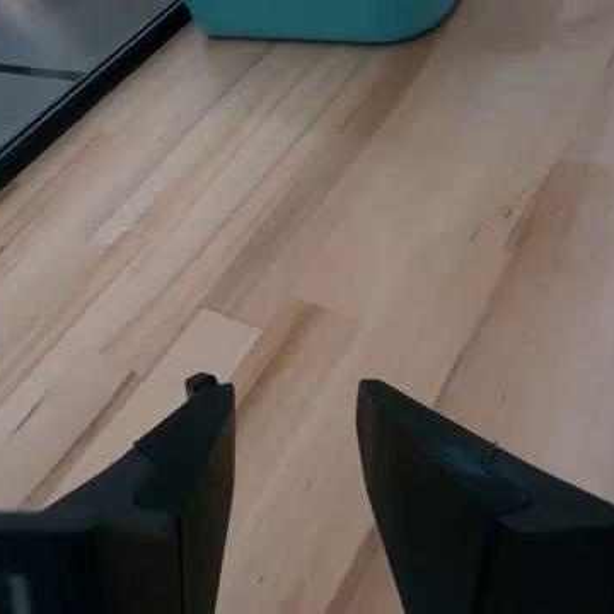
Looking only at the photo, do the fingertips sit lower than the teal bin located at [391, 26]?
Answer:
Yes.
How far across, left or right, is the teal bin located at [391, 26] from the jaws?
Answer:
97 millimetres to the right.
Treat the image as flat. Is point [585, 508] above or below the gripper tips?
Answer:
Below.
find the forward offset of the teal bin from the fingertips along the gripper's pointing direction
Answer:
386 millimetres.
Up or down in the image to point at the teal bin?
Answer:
Up.
